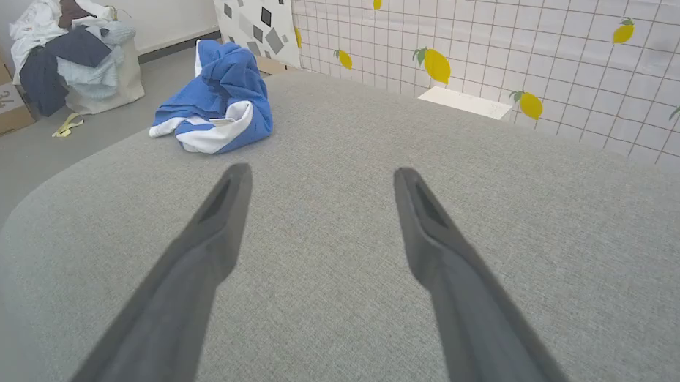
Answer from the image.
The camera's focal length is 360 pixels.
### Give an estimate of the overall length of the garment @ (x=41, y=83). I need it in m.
0.22m.

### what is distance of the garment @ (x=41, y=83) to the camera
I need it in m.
1.35m.

